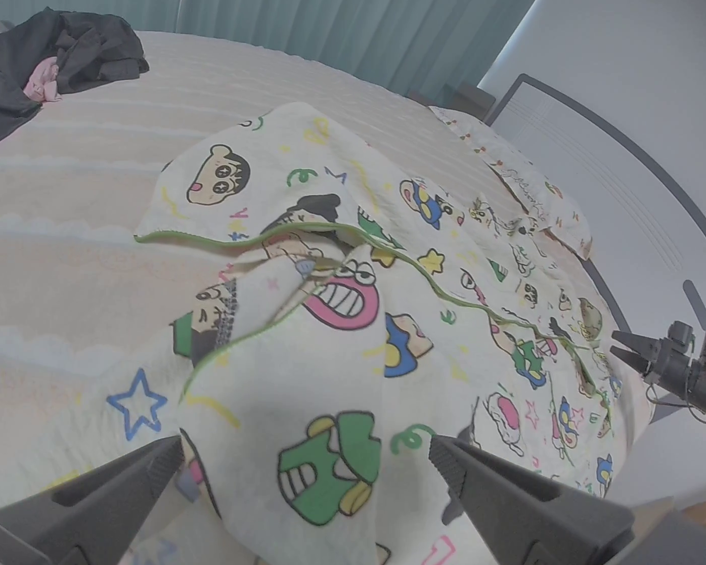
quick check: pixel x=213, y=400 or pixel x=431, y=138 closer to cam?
pixel x=213, y=400
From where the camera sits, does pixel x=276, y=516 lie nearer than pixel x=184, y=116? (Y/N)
Y
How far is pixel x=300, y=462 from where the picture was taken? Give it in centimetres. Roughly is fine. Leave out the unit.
8
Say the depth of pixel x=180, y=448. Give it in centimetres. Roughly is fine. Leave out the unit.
7
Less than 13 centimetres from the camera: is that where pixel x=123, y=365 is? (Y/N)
Y
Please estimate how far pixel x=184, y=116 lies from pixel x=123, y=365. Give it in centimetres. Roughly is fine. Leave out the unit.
28
